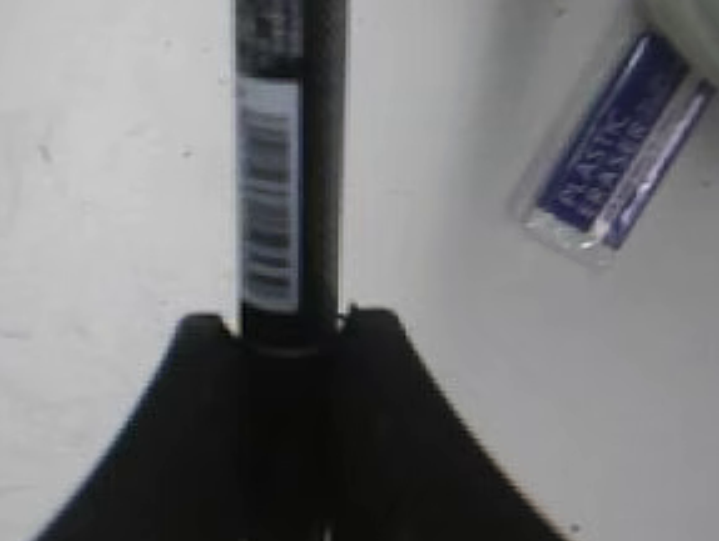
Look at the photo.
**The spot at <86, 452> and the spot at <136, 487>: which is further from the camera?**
the spot at <86, 452>

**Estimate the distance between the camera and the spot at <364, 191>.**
268 mm

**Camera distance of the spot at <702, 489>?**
287 mm

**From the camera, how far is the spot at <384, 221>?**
270 mm

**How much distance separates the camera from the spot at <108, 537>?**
81 mm

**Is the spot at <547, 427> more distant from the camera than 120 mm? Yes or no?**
yes

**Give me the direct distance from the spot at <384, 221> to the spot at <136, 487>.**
187 mm

